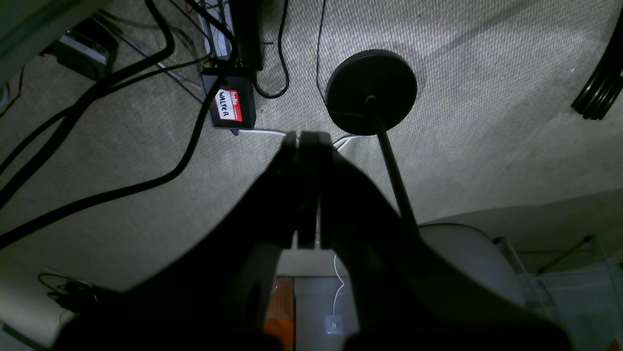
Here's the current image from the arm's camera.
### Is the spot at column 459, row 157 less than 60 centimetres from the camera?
No

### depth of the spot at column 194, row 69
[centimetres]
60.6

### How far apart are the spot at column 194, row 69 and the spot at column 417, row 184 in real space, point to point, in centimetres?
72.1

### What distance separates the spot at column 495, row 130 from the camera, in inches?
28.7

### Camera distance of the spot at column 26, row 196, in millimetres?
901

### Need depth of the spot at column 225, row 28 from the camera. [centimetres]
49.0

